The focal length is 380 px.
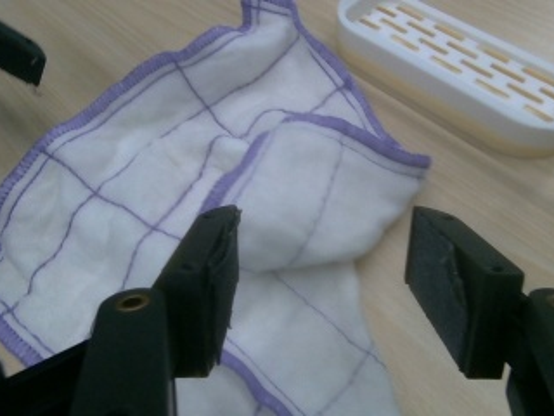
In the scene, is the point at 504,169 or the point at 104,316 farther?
the point at 504,169

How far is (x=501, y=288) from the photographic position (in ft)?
0.224

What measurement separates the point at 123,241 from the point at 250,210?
8.0 cm

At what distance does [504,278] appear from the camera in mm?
68

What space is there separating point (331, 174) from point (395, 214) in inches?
1.58

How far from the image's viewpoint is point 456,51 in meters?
0.236

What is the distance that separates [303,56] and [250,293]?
0.170 metres

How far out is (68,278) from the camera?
7.89 inches

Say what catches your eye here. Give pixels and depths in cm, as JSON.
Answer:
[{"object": "white rack", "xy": [476, 73], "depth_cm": 22.6}]

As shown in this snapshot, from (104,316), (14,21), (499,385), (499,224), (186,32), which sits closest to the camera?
(104,316)

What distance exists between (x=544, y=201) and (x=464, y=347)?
164mm

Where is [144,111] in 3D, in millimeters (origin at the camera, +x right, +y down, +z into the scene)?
(-88, -64, 252)

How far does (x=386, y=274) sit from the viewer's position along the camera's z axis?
0.185 metres

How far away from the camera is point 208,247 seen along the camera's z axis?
80 millimetres

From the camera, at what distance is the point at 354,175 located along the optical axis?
18.9 cm

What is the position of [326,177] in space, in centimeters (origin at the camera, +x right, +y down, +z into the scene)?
(2.4, -1.5, 18.5)

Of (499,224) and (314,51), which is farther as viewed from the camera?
(314,51)

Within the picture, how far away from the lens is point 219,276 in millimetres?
77
